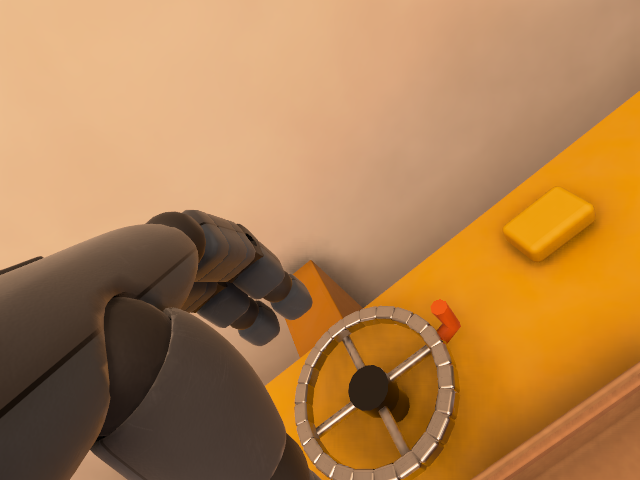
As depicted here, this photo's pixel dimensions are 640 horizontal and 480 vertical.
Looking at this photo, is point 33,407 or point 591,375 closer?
point 33,407

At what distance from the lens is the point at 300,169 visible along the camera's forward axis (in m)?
0.512

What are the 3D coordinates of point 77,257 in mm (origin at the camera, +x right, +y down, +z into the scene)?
(-43, 3, 73)

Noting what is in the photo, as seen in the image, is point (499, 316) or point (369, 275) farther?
point (369, 275)

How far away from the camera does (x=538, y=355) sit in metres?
0.290

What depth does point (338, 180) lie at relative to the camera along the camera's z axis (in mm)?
540

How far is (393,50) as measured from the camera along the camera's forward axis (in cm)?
46.9

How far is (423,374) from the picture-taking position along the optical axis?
330 millimetres

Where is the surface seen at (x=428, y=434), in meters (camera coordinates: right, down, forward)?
(0.068, 0.123, 0.255)

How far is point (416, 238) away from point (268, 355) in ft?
1.027

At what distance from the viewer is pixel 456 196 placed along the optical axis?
0.628 metres

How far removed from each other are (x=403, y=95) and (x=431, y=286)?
0.847 feet

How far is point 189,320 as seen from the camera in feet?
0.244

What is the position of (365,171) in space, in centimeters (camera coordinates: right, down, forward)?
(6.1, -9.2, 54.7)

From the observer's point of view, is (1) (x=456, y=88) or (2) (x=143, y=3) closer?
(2) (x=143, y=3)

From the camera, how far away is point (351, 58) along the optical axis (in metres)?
0.458

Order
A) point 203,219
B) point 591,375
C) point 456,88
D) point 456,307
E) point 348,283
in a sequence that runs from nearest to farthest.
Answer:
1. point 203,219
2. point 591,375
3. point 456,307
4. point 456,88
5. point 348,283

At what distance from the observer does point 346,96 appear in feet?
1.575

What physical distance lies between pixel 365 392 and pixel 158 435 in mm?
257

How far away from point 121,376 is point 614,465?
283 mm

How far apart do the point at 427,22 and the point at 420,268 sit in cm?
28.7

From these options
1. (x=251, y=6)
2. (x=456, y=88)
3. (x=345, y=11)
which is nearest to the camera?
(x=251, y=6)
